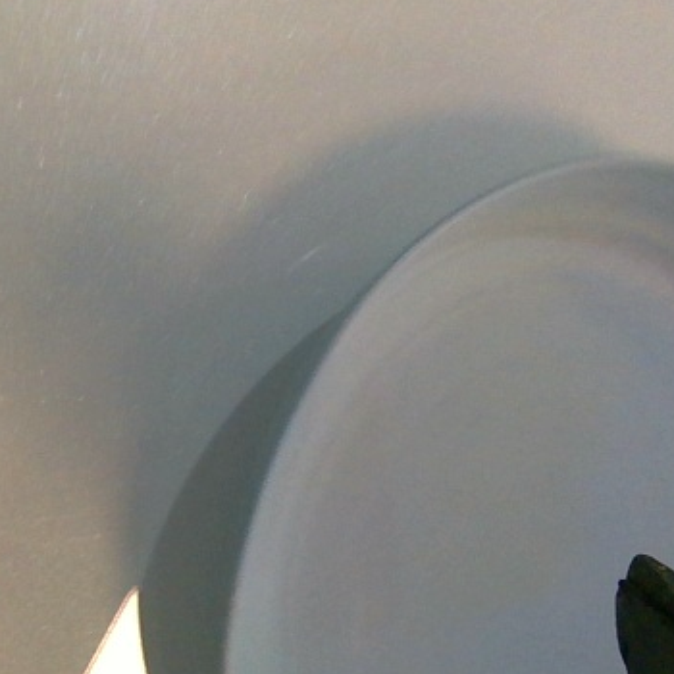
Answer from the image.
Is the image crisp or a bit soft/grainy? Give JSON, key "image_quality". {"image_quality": "a bit soft and grainy"}
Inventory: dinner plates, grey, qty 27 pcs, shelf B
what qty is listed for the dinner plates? The entry lists 27 pcs.
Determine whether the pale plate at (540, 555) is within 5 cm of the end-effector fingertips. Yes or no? No
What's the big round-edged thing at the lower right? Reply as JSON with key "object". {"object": "plate"}
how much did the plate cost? Can't tell from the photo.
